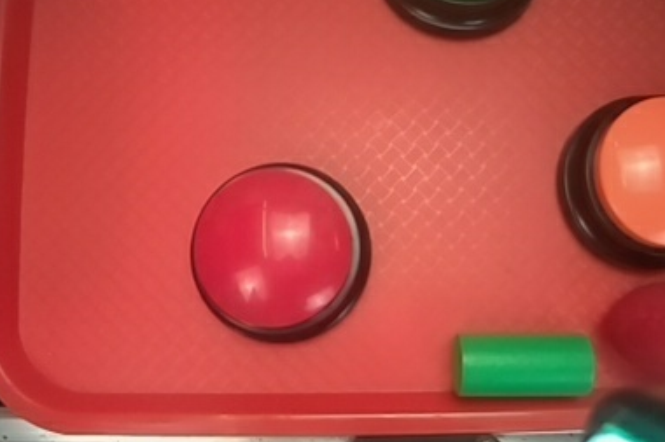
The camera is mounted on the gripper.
Question: If the green cylinder near (x=524, y=362) were knocked straight sideways toward the farther of the photo's left and right edges, which edge would it head for, right or left?
Answer: left

Question: Making a two-panel strip of the red button near (x=277, y=245) and the green cylinder near (x=524, y=362) arranged as they are in the photo, which panel goes on the left, the green cylinder near (x=524, y=362) or the red button near (x=277, y=245)?
Answer: the red button

Question: Sweeping a ruler's edge bottom-to-top across the picture, which object does it meet first, the green cylinder near (x=524, y=362) or the red button near (x=277, y=245)?
Answer: the green cylinder

